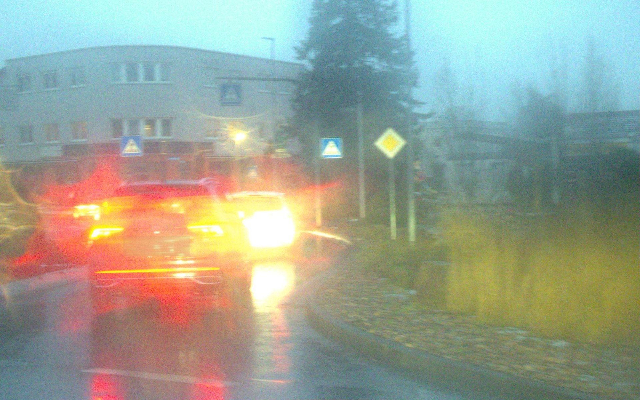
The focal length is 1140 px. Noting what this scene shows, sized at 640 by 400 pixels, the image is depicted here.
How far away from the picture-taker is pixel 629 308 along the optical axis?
9.59 meters

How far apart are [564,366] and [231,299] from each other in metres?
5.40

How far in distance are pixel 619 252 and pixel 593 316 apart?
0.69 meters

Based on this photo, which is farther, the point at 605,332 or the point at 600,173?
the point at 600,173

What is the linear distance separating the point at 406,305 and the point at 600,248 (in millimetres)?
2745

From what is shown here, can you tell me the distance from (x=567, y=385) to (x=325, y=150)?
35.2 meters

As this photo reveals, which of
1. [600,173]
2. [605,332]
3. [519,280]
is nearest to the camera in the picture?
[605,332]

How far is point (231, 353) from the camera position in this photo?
13.1m

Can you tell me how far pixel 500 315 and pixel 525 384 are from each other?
297cm

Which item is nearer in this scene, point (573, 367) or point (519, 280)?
point (573, 367)

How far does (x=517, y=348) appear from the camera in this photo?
973 cm

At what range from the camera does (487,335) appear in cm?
1047

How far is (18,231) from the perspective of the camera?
18.7 metres

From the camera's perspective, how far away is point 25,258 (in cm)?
1878

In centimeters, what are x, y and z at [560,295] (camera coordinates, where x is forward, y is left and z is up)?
(1027, -218, -89)

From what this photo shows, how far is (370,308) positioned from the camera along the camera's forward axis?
516 inches

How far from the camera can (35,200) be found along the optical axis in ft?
62.6

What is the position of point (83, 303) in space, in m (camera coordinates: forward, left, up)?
(13.09, 2.69, -1.22)

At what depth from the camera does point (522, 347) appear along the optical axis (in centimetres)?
975

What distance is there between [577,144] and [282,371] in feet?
26.7

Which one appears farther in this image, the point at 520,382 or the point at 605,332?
the point at 605,332

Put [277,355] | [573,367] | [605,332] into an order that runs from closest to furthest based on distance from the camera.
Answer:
[573,367]
[605,332]
[277,355]

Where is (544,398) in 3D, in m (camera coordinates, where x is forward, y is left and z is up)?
(7.71, -1.53, -1.36)
